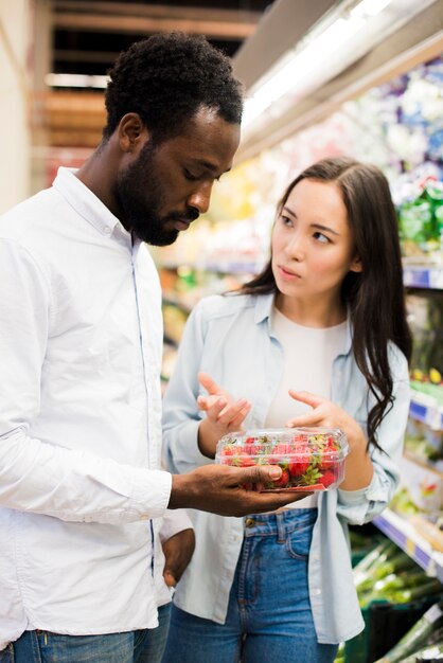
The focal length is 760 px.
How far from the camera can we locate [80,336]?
1.41m

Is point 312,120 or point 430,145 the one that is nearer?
point 430,145

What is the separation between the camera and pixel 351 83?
9.86 feet

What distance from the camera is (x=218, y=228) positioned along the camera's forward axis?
581 cm

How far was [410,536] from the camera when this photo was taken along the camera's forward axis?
2.41 m

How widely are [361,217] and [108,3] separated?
1066 centimetres

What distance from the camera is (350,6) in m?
2.14

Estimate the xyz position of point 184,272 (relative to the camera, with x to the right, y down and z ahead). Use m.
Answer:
(-0.33, -0.53, 6.81)

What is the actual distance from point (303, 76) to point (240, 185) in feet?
8.44

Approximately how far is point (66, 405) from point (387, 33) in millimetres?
1708

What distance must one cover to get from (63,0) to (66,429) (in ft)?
37.2

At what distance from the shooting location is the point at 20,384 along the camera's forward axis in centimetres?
129

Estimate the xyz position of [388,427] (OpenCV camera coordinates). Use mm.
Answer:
(424, 243, 1936)

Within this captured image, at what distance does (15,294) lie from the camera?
1.29m

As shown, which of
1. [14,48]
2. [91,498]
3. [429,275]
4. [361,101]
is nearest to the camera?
[91,498]

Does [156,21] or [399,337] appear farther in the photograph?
[156,21]

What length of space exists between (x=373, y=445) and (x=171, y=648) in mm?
752

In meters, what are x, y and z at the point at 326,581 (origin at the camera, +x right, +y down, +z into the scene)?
(0.26, 0.62, 1.87)

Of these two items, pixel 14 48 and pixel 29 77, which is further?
pixel 29 77

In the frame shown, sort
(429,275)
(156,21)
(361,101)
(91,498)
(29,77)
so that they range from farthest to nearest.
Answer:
(156,21) > (29,77) > (361,101) > (429,275) > (91,498)

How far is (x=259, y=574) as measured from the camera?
6.16ft

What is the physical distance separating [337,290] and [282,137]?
8.06 ft

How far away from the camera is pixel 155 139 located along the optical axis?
1442 mm
